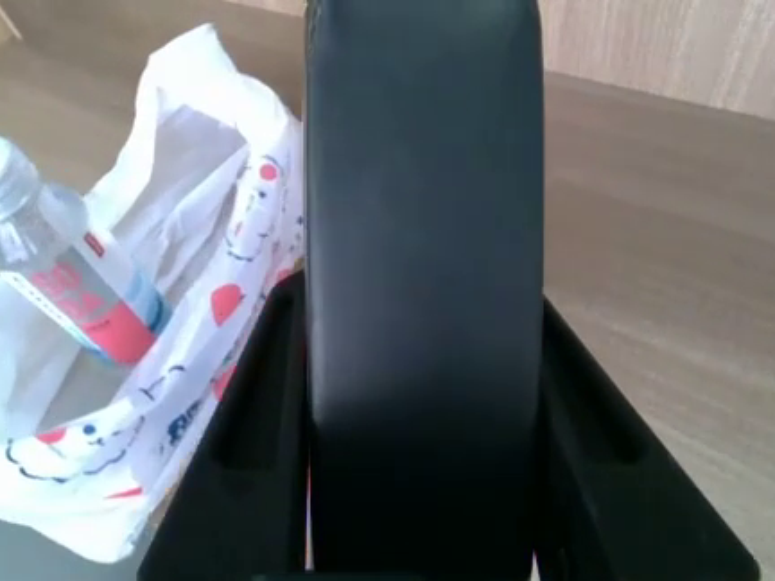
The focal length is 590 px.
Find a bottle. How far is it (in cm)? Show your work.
Pixel: (58, 259)
Opposite edges: (15, 286), (87, 214)
Apparent size = √((87 − 15)² + (286 − 214)²) = 102 px
Real size ≈ 5.2 cm
Depth = focal length × real size ÷ apparent size = 590 × 5.2 ÷ 102 = 30.1 cm
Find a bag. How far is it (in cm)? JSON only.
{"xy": [103, 463], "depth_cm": 30.7}
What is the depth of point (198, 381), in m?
0.331
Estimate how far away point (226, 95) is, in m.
0.410
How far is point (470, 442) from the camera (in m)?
0.084
